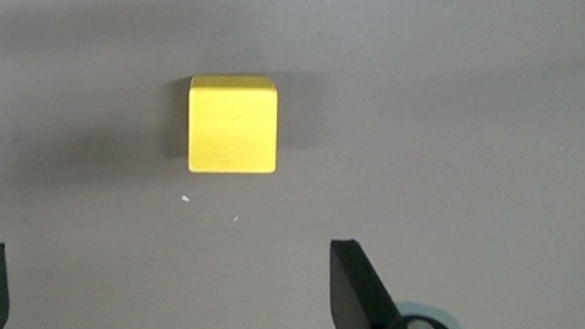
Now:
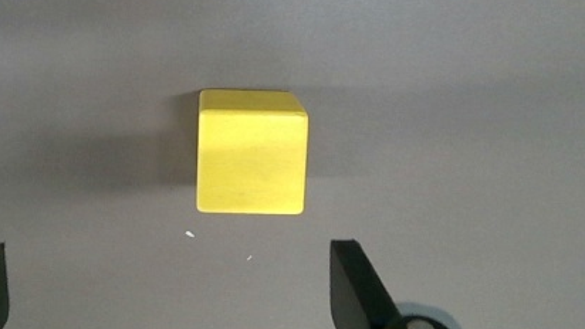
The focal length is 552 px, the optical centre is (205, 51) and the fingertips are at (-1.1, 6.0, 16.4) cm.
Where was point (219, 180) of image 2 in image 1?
[206, 145]
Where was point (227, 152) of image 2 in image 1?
[212, 122]
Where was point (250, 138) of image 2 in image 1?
[231, 110]
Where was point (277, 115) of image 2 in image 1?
[253, 91]
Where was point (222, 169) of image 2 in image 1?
[208, 136]
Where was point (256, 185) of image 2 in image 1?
[236, 148]
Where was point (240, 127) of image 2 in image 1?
[222, 102]
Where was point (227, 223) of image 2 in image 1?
[216, 185]
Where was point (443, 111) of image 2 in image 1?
[396, 90]
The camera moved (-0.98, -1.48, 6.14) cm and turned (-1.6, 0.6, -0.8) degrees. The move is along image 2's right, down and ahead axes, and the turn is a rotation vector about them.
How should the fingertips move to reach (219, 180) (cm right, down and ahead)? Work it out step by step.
Match in image 1: (206, 145)
Lens distortion: small
Corrected for the turn = (206, 145) rotated by (1.6, -0.6, 0.8) degrees = (199, 129)
Shift in y = 129 - 180 = -51 px
Pixels from centre = 129 - 51 = 78 px
Depth = (focal length * move down - pixels from centre * move ahead) / shift = (552 * (-1.48) - 78 * 6.14) / (-51) = (-816.96 - 478.92) / (-51) = -1295.88 / (-51) = 25.4 cm
Right of the camera = (x - centre x) * depth / focal length = (219 - 205) * 25.4 / 552 = 0.6 cm
Down from the camera = (y - centre y) * depth / focal length = (180 - 51) * 25.4 / 552 = 5.9 cm
From the fingertips = (right, down, depth) - fingertips = (0.6, 5.9, 25.4) - (-1.1, 6.0, 16.4) = (1.7, -0.1, 9.0) cm
Would the fingertips close on that exact spot? no
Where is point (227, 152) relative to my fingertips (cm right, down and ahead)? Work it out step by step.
Match in image 1: (212, 122)
Lens distortion: small
Corrected for the turn = (212, 122) rotated by (1.6, -0.6, 0.8) degrees = (205, 106)
Shift in y = 106 - 152 = -46 px
Pixels from centre = 106 - 51 = 55 px
Depth = (focal length * move down - pixels from centre * move ahead) / shift = (552 * (-1.48) - 55 * 6.14) / (-46) = (-816.96 - 337.7) / (-46) = -1154.66 / (-46) = 25.1 cm
Right of the camera = (x - centre x) * depth / focal length = (227 - 205) * 25.1 / 552 = 1.0 cm
Down from the camera = (y - centre y) * depth / focal length = (152 - 51) * 25.1 / 552 = 4.6 cm
From the fingertips = (right, down, depth) - fingertips = (1.0, 4.6, 25.1) - (-1.1, 6.0, 16.4) = (2.1, -1.4, 8.7) cm
Would the fingertips close on that exact spot? no
